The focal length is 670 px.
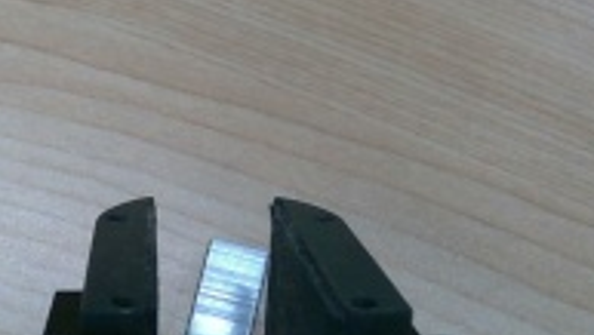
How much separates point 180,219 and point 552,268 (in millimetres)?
78

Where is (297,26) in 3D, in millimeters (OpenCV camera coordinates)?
(-1, -34, 167)

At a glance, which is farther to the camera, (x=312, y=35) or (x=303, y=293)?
(x=312, y=35)

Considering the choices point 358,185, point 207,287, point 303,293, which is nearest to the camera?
point 303,293

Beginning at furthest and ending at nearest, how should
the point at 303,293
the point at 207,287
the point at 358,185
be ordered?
the point at 358,185 > the point at 207,287 > the point at 303,293

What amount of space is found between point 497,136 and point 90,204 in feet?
0.301

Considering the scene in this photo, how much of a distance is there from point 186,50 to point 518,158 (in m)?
0.079

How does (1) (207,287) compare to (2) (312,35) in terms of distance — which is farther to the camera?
(2) (312,35)

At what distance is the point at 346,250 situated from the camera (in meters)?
0.088

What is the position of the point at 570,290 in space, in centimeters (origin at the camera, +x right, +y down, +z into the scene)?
(5.5, 2.6, 15.0)

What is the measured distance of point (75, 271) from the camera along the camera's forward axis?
13.4cm

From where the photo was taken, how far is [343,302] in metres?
0.075

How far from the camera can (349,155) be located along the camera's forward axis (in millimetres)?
155

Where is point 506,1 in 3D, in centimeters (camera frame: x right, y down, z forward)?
(4.9, -4.0, 17.9)

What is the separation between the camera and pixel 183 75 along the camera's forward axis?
0.157 m

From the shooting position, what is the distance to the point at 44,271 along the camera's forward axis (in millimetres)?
133

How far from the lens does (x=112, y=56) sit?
156mm

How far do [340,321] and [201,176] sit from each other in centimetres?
7.9

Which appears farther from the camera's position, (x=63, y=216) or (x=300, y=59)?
(x=300, y=59)

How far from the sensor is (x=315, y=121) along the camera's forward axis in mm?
157

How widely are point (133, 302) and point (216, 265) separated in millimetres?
58

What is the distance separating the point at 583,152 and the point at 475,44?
0.112 feet

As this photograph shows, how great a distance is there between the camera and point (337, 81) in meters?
0.162
